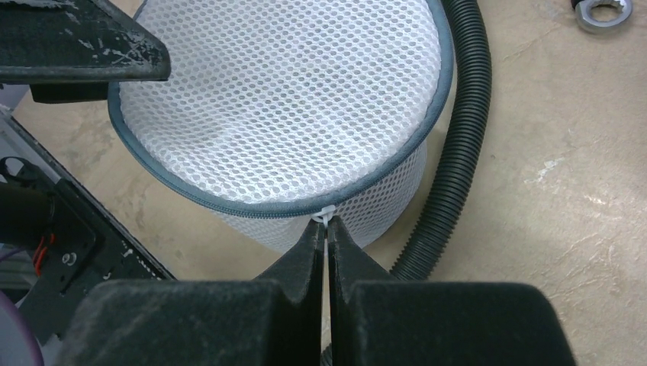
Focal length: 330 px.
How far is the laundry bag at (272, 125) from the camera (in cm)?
15.2
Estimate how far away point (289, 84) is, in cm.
16.0
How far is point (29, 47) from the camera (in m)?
0.104
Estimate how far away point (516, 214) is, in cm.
22.5
